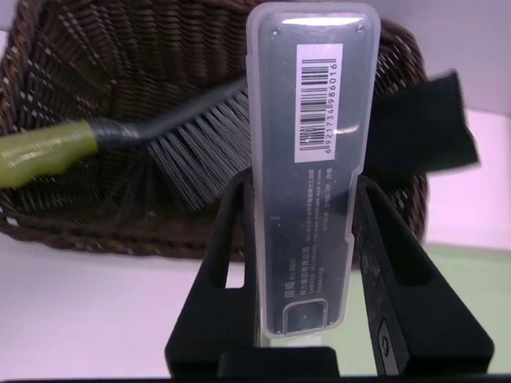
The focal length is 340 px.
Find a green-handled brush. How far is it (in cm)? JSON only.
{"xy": [33, 154], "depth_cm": 20.6}
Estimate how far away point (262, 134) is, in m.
0.12
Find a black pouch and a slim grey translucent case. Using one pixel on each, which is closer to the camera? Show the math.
Black pouch: at (415, 132), depth ≈ 23.1 cm
Slim grey translucent case: at (312, 160), depth ≈ 12.5 cm
Comparison: 12.5 < 23.1
Answer: slim grey translucent case
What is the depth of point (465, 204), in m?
0.38
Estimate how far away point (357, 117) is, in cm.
12.0
